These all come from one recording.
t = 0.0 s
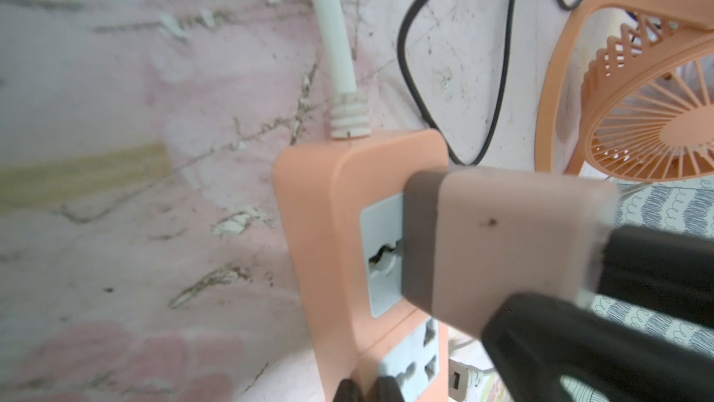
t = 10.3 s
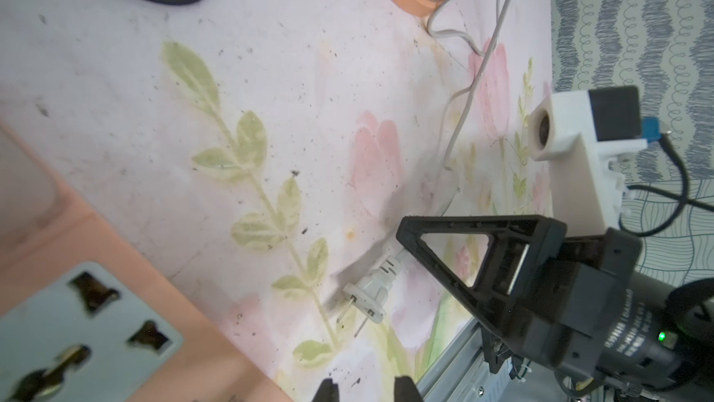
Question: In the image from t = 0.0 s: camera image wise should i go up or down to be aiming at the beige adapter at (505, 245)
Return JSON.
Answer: {"answer": "up"}

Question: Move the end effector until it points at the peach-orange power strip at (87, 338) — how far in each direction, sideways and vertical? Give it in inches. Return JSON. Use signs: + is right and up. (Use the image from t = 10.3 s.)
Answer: {"right_in": -3, "up_in": 1}

